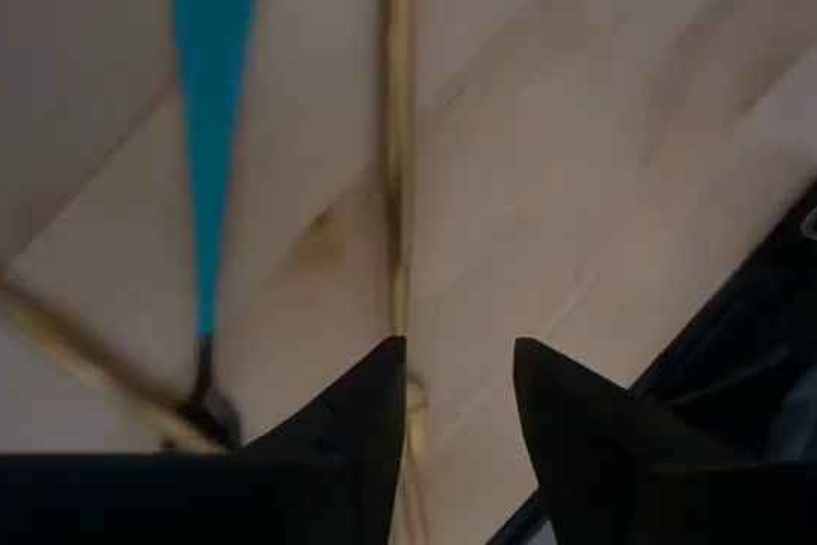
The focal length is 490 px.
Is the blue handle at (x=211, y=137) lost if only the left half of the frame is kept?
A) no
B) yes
A
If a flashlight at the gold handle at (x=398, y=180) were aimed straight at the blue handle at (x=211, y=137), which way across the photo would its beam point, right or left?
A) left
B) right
A
